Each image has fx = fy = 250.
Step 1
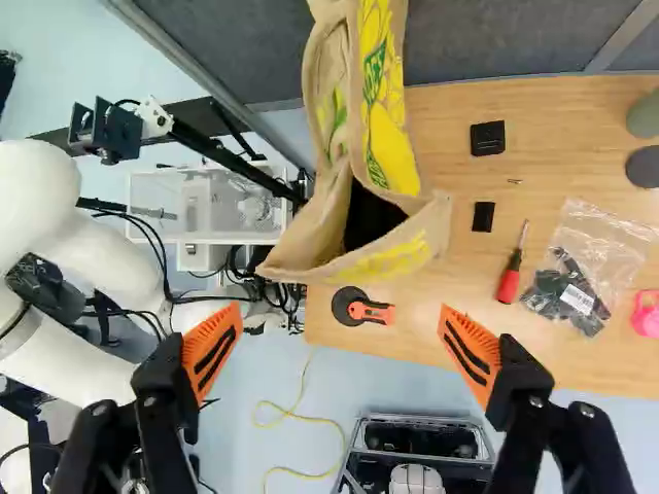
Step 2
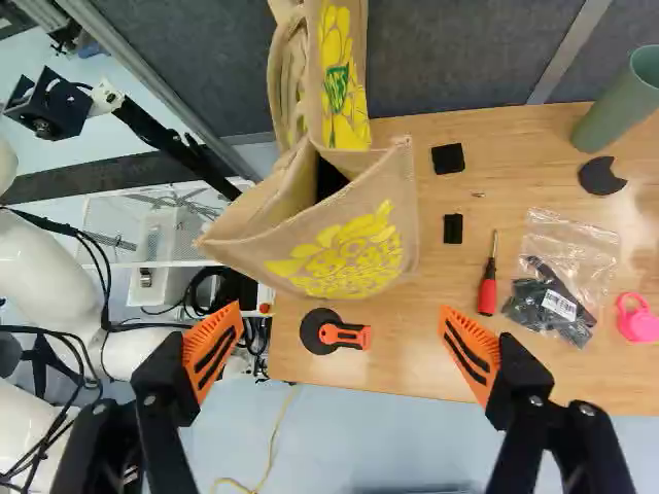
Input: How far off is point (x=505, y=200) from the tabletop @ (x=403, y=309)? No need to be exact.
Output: 31 centimeters.
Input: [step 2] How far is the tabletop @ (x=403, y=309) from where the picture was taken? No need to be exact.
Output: 49 centimeters.
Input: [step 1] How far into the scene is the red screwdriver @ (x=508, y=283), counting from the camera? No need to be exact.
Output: 48 centimeters.
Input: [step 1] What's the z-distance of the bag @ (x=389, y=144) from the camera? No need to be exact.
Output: 43 centimeters.
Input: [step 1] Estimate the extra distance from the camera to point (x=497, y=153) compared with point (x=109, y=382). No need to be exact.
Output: 9 centimeters.
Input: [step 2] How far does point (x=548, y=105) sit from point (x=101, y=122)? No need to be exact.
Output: 283 centimeters.
